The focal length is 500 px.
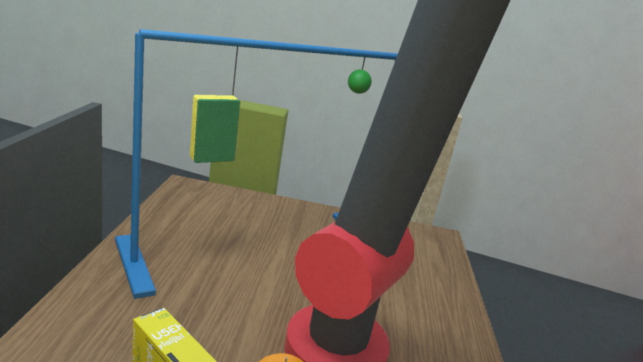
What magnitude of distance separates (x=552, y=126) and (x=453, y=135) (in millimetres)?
861

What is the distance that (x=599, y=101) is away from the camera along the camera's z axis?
7.990ft

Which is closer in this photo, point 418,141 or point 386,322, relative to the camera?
point 418,141

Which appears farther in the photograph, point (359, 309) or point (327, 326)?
point (327, 326)

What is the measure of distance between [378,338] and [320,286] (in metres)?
0.140

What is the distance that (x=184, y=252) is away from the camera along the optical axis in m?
0.825

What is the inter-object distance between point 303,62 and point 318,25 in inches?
8.59

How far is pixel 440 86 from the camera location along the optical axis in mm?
464

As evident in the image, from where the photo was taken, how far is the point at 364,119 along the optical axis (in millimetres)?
2798

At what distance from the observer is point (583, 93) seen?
2444 mm

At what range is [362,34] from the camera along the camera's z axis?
2.647 metres

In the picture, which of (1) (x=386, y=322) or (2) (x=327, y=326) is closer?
(2) (x=327, y=326)

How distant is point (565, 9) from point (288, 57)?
4.654 ft

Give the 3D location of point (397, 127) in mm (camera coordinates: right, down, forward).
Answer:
(75, -53, 490)

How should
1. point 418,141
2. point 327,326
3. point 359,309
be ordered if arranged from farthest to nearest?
1. point 327,326
2. point 359,309
3. point 418,141

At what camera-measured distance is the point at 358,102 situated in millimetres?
2775

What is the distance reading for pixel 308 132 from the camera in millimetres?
2920

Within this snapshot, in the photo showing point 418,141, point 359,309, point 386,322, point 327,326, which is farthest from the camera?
point 386,322

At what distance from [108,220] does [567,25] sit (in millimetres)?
2446

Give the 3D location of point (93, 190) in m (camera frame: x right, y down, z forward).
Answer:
(-0.505, 0.021, 1.101)

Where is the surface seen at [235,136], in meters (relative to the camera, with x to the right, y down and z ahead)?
(-0.126, -0.065, 0.730)

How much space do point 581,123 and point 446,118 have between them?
234.1 centimetres

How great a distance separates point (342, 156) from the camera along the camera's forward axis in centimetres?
290.8
